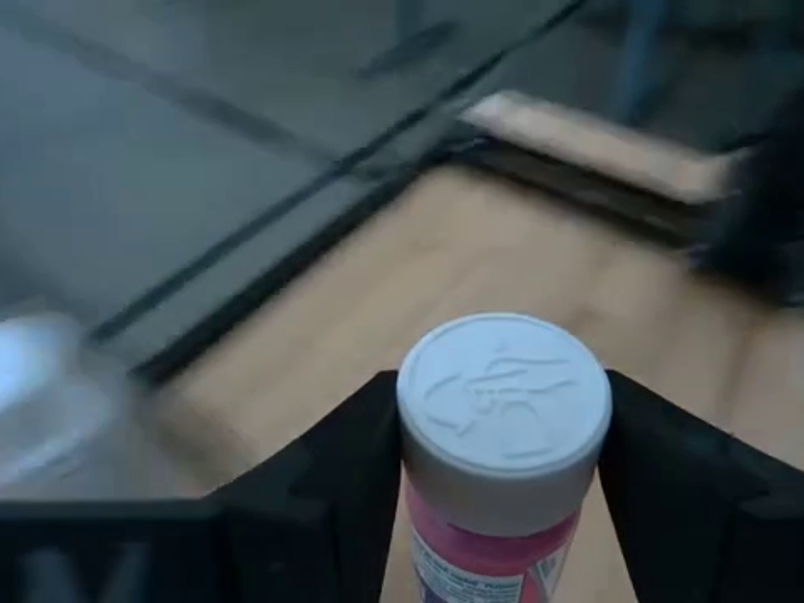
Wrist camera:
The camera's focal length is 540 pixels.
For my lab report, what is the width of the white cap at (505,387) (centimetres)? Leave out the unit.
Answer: 3.4
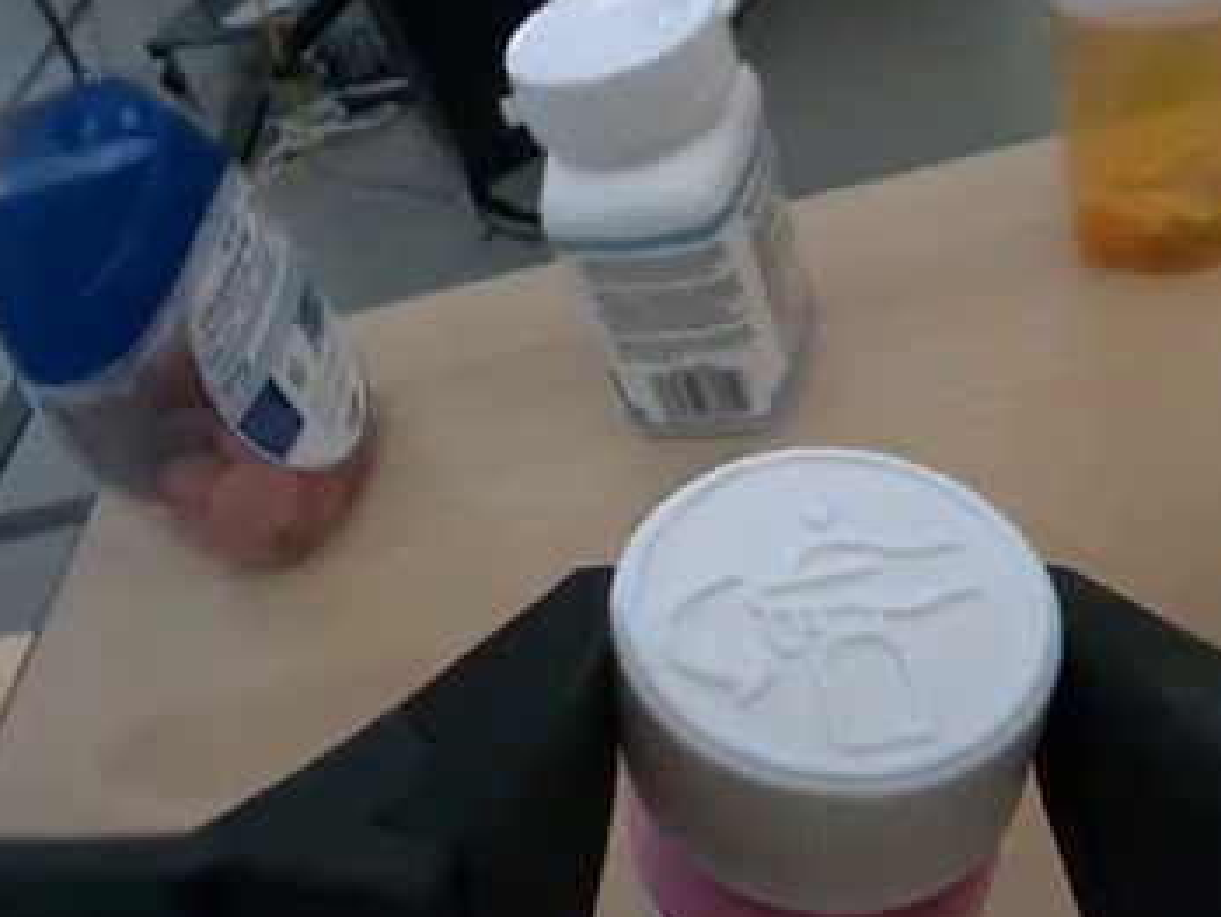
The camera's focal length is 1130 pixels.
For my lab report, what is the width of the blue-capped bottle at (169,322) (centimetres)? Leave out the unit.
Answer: 5.9
